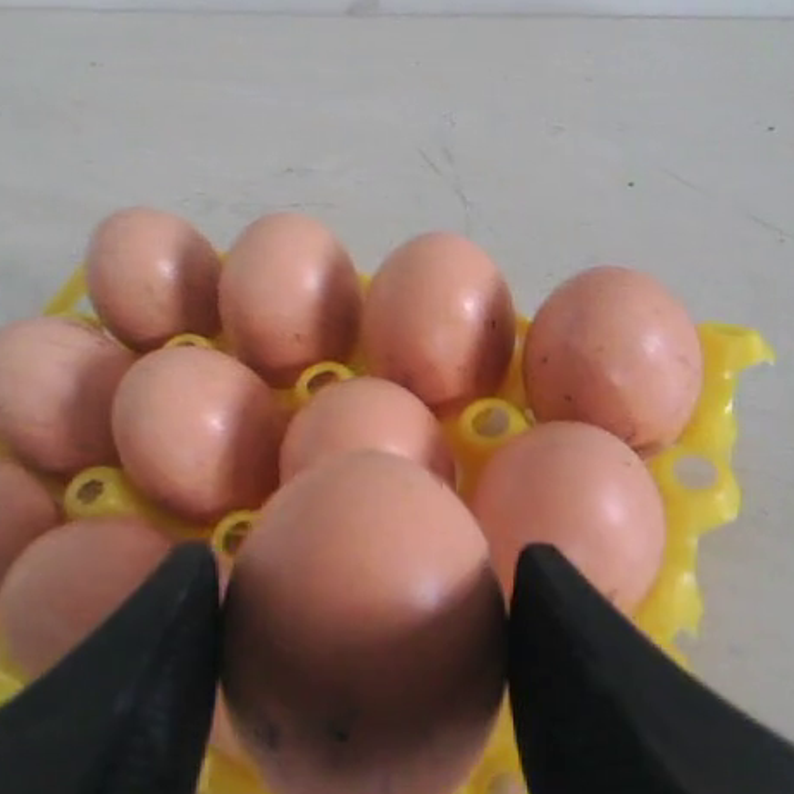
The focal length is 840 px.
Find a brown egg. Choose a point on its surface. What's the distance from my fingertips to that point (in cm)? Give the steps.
Where the fingertips would meet: pixel (355, 623), depth ~ 12.0 cm
Brown egg: pixel (414, 689), depth ~ 7.9 cm
Ahead = object depth - fingertip depth = 7.9 - 12.0 = -4.1 cm
Right of the fingertips ~ 0.6 cm
Down from the fingertips ~ -0.5 cm
Straight-line distance = sqrt(ahead**2 + right**2 + down**2) = sqrt((-4.1)**2 + 0.6**2 + (-0.5)**2) = 4.2 cm
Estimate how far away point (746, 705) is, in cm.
19.6
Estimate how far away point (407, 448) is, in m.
0.187
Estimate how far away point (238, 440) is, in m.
0.209
